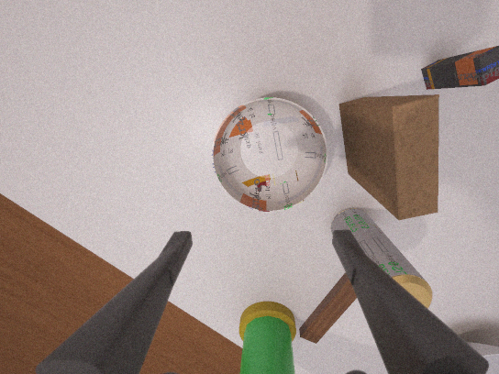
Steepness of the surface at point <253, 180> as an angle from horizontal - 40 degrees
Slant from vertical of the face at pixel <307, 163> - 40 degrees
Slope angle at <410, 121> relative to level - 0 degrees
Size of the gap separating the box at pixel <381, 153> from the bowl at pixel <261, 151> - 1.1 in
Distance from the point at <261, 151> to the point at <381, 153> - 5.4 in
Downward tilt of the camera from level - 70 degrees
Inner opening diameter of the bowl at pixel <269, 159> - 4.5 in
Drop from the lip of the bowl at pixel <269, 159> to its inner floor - 1.8 in
